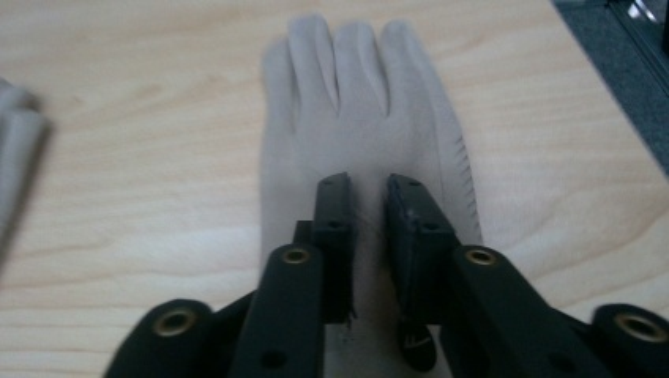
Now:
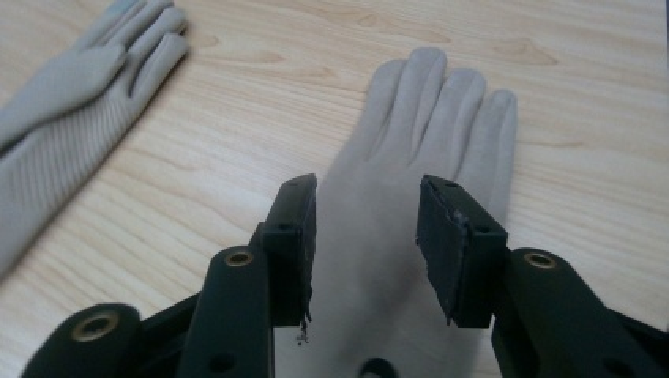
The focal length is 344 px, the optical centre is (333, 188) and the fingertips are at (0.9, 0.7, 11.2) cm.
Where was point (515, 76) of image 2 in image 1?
[393, 6]
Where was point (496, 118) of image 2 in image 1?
[399, 43]
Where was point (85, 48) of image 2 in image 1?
out of view
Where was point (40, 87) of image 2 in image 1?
out of view
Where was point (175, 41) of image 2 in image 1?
[28, 120]
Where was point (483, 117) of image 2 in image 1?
[387, 47]
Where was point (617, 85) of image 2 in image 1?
out of view
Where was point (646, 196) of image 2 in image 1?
[560, 55]
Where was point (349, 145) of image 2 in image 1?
[268, 131]
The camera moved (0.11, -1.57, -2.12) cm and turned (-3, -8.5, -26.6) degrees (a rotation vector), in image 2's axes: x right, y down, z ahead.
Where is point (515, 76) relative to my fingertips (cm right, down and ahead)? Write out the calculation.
Same point in image 1: (393, 6)
Lens distortion: small
Corrected for the turn = (393, 6) rotated by (3, 8.5, 26.6) degrees = (536, 35)
Parallax in y = 35 - 76 = -41 px
Pixels from centre = 35 - 188 = -153 px
Depth = (focal length · move down - pixels from centre · move ahead) / parallax = (344 · (-1.57) - (-153) · (-2.12)) / (-41) = (-540.08 - 324.36) / (-41) = -864.44 / (-41) = 21.1 cm
Right of the camera = (x - centre x) · depth / focal length = (515 - 333) · 21.1 / 344 = 11.2 cm
Down from the camera = (y - centre y) · depth / focal length = (76 - 188) · 21.1 / 344 = -6.9 cm
From the fingertips = (right, down, depth) - fingertips = (11.2, -6.9, 21.1) - (0.9, 0.7, 11.2) = (10.3, -7.6, 9.9) cm
Between the fingers? no
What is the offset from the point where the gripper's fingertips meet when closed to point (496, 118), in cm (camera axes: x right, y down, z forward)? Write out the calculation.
Same point in image 1: (399, 43)
Lens distortion: small
Corrected for the turn = (399, 43) rotated by (3, 8.5, 26.6) degrees = (522, 74)
Parallax in y = 74 - 118 = -44 px
Pixels from centre = 74 - 188 = -114 px
Depth = (focal length · move down - pixels from centre · move ahead) / parallax = (344 · (-1.57) - (-114) · (-2.12)) / (-44) = (-540.08 - 241.68) / (-44) = -781.76 / (-44) = 17.8 cm
Right of the camera = (x - centre x) · depth / focal length = (496 - 333) · 17.8 / 344 = 8.4 cm
Down from the camera = (y - centre y) · depth / focal length = (118 - 188) · 17.8 / 344 = -3.6 cm
From the fingertips = (right, down, depth) - fingertips = (8.4, -3.6, 17.8) - (0.9, 0.7, 11.2) = (7.5, -4.3, 6.6) cm
Between the fingers? no
